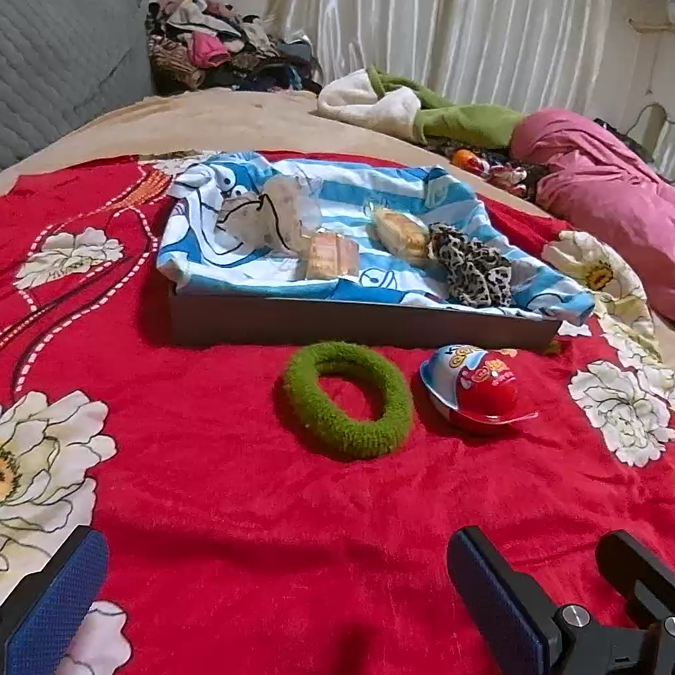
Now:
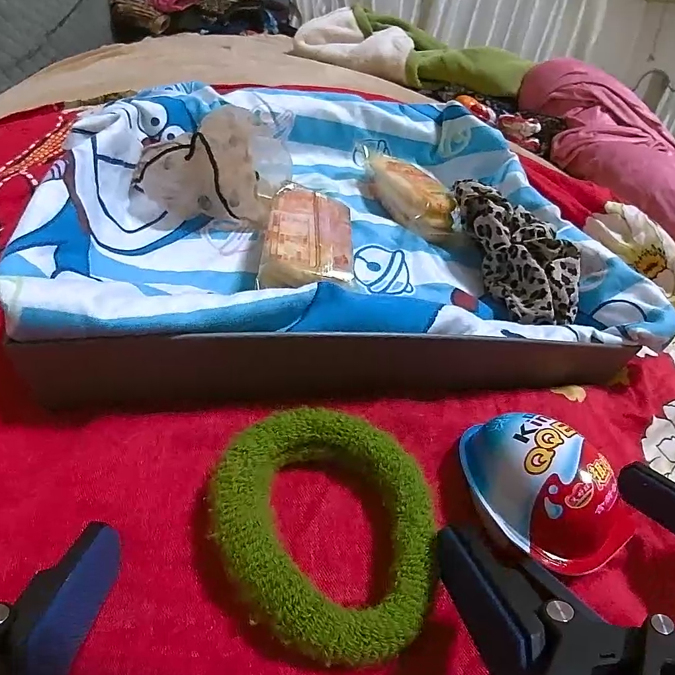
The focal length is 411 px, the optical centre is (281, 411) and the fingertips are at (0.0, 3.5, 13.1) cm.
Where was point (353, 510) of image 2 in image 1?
[359, 394]
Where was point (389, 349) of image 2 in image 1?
[379, 312]
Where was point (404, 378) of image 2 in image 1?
[390, 332]
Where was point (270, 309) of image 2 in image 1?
[314, 289]
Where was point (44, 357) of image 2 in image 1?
[196, 305]
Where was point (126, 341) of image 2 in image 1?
[243, 298]
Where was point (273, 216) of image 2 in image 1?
[312, 246]
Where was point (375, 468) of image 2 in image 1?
[372, 369]
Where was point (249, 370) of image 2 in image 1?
[303, 320]
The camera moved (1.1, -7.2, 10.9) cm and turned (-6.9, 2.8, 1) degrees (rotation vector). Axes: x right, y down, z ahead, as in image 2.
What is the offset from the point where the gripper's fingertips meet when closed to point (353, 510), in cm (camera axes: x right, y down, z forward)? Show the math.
In image 1: (359, 394)
Lens distortion: small
Corrected for the turn = (359, 394) rotated by (6.9, -2.8, -1) degrees = (338, 343)
Shift in y = 343 - 510 = -167 px
Pixels from centre = 343 - 411 = -68 px
Depth = (focal length · move down - pixels from centre · move ahead) / shift = (411 · (-7.2) - (-68) · 10.9) / (-167) = (-2959.2 - (-741.2)) / (-167) = -2218 / (-167) = 13.3 cm
Right of the camera = (x - centre x) · depth / focal length = (353 - 281) · 13.3 / 411 = 2.3 cm
Down from the camera = (y - centre y) · depth / focal length = (510 - 411) · 13.3 / 411 = 3.2 cm
From the fingertips = (right, down, depth) - fingertips = (2.3, 3.2, 13.3) - (0.0, 3.5, 13.1) = (2.3, -0.3, 0.2) cm
Between the fingers? maybe
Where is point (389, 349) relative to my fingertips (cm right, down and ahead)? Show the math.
In image 1: (379, 312)
Lens distortion: small
Corrected for the turn = (379, 312) rotated by (6.9, -2.8, -1) degrees = (359, 258)
Shift in y = 258 - 349 = -91 px
Pixels from centre = 258 - 411 = -153 px
Depth = (focal length · move down - pixels from centre · move ahead) / shift = (411 · (-7.2) - (-153) · 10.9) / (-91) = (-2959.2 - (-1667.7)) / (-91) = -1291.5 / (-91) = 14.2 cm
Right of the camera = (x - centre x) · depth / focal length = (389 - 281) · 14.2 / 411 = 3.7 cm
Down from the camera = (y - centre y) · depth / focal length = (349 - 411) · 14.2 / 411 = -2.1 cm
From the fingertips = (right, down, depth) - fingertips = (3.7, -2.1, 14.2) - (0.0, 3.5, 13.1) = (3.7, -5.6, 1.1) cm
Between the fingers? no
